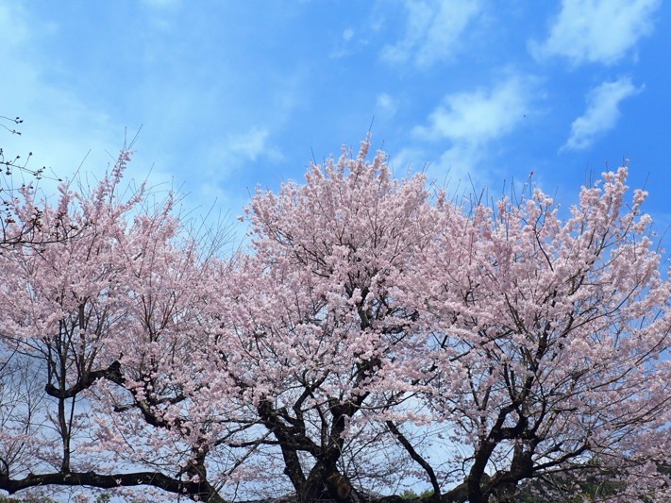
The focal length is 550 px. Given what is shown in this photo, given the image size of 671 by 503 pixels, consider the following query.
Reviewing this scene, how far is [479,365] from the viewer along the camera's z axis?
8184mm

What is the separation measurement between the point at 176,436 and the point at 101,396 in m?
2.91

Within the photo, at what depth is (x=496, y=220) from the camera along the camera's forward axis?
8778 millimetres

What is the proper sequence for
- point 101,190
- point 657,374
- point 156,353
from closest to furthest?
point 657,374, point 156,353, point 101,190

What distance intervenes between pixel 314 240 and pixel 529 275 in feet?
15.0

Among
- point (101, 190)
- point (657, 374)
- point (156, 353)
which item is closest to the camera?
point (657, 374)

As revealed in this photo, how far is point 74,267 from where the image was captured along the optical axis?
10350 millimetres

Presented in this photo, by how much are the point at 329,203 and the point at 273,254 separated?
1.68m

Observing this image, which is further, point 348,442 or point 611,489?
point 611,489

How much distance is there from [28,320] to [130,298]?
6.34 feet

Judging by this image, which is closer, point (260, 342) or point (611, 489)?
point (260, 342)

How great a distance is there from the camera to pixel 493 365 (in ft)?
25.7

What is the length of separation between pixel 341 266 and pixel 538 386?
3684mm

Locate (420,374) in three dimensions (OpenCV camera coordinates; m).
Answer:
(1.27, 1.84, 8.33)

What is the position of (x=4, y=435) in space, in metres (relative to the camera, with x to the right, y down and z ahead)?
(-6.53, 3.63, 10.81)

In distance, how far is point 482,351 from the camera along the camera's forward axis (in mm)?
7996

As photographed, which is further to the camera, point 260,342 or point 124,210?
point 124,210

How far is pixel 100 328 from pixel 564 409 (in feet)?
27.5

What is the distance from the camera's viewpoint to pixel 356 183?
11.7 meters

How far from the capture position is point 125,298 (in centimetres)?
1102

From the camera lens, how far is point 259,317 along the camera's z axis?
891 cm

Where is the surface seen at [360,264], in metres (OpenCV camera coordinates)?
(0.45, 0.24, 10.15)

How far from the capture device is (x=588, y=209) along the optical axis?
8271 millimetres
